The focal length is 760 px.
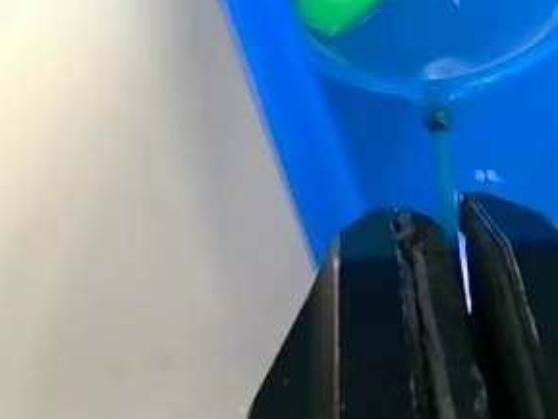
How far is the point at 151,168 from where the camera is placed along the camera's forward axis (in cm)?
21.1

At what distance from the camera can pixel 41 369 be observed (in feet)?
0.65

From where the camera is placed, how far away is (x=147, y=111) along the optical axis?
0.22 meters

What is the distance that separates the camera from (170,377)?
0.19 m

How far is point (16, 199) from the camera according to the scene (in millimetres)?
213

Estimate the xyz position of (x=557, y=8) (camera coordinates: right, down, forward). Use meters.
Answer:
(0.067, -0.049, 0.176)

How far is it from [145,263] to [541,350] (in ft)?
0.51

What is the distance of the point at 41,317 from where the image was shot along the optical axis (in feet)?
0.67

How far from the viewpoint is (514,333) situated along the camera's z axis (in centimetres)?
6.3

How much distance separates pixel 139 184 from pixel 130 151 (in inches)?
0.40

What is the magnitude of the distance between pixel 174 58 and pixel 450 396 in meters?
0.17

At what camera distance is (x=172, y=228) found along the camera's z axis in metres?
0.21

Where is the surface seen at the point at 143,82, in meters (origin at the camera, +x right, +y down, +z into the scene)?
(-0.038, -0.036, 0.218)

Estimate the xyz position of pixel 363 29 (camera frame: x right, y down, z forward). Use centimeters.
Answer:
(2.0, -4.2, 17.4)

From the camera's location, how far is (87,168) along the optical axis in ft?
0.70
